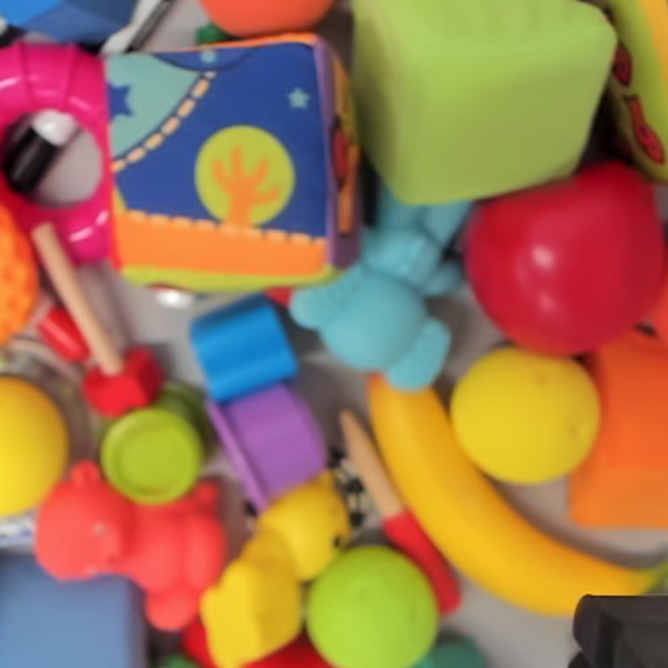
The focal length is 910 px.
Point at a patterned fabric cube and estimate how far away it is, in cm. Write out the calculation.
Pixel: (234, 162)
Edge pixels: (113, 170), (357, 160)
Size in the image = √((357 − 113)² + (170 − 160)²) = 244 px
Physical size ≈ 9.1 cm
Distance from the camera = focal length × physical size / size in the image = 910 × 9.1 / 244 = 33.9 cm
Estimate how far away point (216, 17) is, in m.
0.360
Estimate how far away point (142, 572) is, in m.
0.429
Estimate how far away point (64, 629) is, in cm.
44.4
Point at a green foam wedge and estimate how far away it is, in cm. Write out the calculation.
Pixel: (475, 66)
Edge pixels: (351, 61), (591, 124)
Size in the image = √((591 − 351)² + (124 − 61)²) = 248 px
Physical size ≈ 9.3 cm
Distance from the camera = focal length × physical size / size in the image = 910 × 9.3 / 248 = 34.1 cm
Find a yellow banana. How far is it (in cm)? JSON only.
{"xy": [469, 505], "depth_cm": 42.4}
